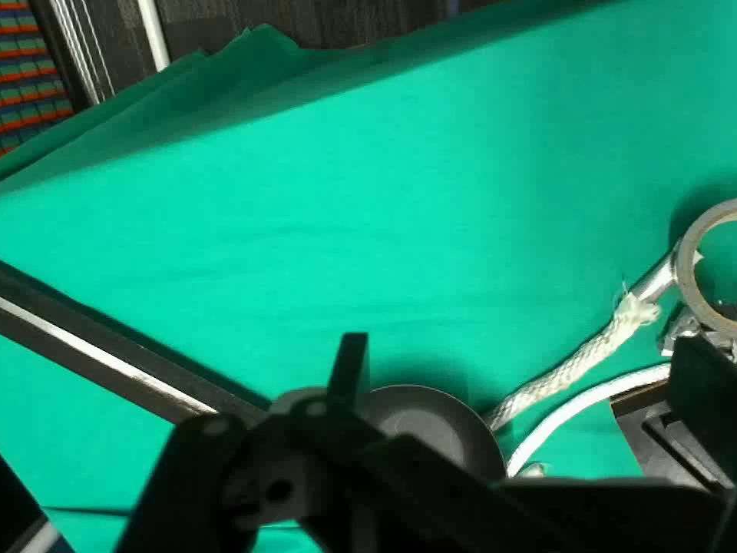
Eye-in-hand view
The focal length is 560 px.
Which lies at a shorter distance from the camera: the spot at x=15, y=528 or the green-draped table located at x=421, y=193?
the green-draped table located at x=421, y=193
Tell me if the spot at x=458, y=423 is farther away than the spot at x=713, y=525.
yep
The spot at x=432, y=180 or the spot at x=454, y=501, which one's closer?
the spot at x=454, y=501
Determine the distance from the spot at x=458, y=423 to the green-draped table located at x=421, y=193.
around 21.0 cm
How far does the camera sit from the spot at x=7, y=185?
around 54.3 cm
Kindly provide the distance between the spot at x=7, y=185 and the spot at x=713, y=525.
around 60.9 cm
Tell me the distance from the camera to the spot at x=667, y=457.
around 48.8 cm
